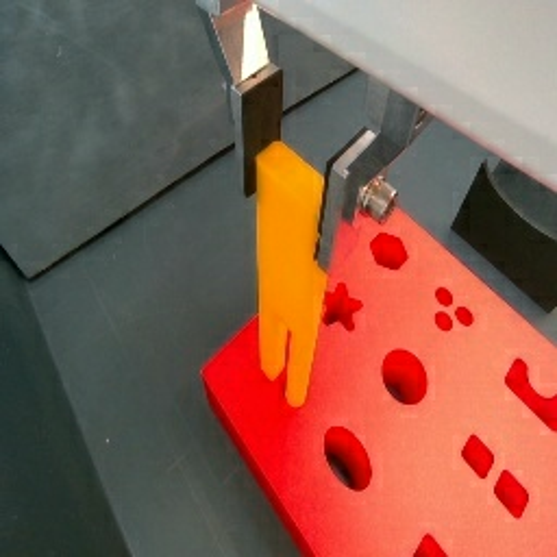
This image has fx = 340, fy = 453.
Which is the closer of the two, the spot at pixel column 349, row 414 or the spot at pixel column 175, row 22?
The spot at pixel column 349, row 414.
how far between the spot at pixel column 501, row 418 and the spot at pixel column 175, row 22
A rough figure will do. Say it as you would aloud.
Four hundred forty-five millimetres.
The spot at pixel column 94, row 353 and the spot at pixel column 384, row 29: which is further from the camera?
The spot at pixel column 94, row 353.
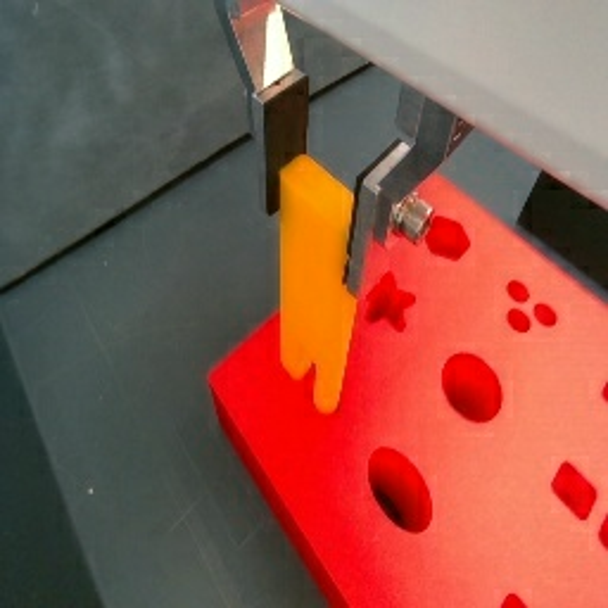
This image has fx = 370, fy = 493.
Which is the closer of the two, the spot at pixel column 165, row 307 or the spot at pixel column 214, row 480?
The spot at pixel column 214, row 480.
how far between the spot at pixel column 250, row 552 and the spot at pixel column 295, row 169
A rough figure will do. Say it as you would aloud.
One hundred seventy-three millimetres.
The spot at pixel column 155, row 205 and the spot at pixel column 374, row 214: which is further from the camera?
The spot at pixel column 155, row 205.
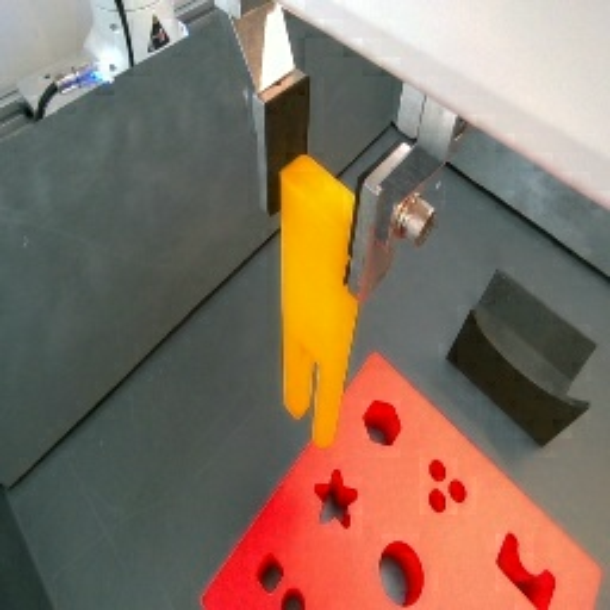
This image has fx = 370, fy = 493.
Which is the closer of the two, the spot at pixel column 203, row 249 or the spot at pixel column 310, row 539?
The spot at pixel column 310, row 539.
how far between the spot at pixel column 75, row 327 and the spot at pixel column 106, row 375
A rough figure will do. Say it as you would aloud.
Fifty millimetres.
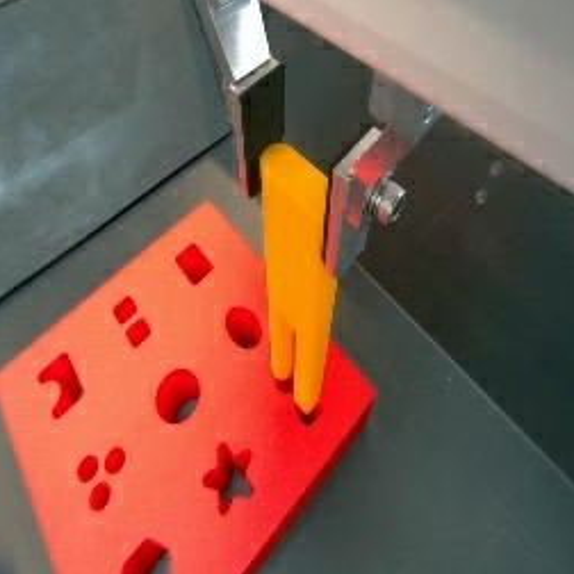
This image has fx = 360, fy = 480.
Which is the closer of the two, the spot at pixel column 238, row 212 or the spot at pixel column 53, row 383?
The spot at pixel column 53, row 383.
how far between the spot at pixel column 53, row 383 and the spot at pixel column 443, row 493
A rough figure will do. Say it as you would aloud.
Three hundred thirty-one millimetres.
